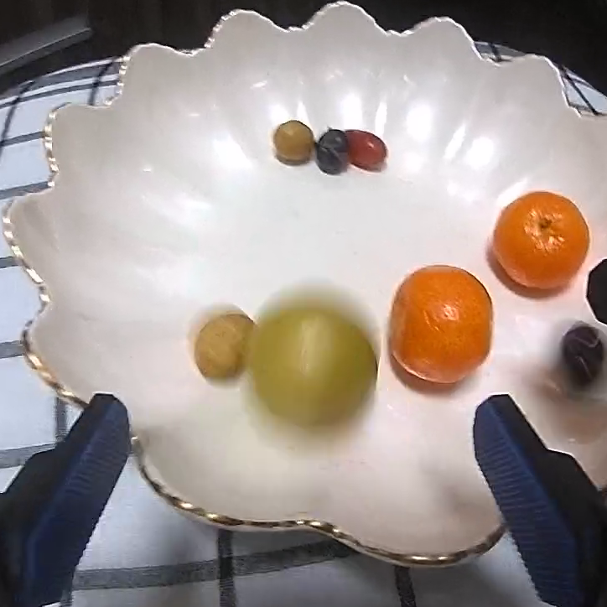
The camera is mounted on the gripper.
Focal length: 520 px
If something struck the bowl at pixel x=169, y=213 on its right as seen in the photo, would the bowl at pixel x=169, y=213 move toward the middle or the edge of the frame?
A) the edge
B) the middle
A
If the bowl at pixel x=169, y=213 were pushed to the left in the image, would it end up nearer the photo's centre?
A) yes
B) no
B
